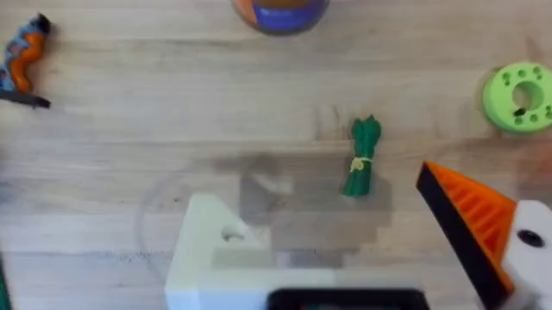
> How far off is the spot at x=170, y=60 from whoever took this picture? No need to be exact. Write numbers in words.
forty-one centimetres
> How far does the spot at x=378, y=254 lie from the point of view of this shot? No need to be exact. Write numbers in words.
thirty-nine centimetres
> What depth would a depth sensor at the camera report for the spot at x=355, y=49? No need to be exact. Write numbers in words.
forty-one centimetres
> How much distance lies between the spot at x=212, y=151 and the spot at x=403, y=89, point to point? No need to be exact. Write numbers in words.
twenty-six centimetres
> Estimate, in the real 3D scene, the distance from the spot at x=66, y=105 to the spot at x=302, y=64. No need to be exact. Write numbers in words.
thirty-one centimetres
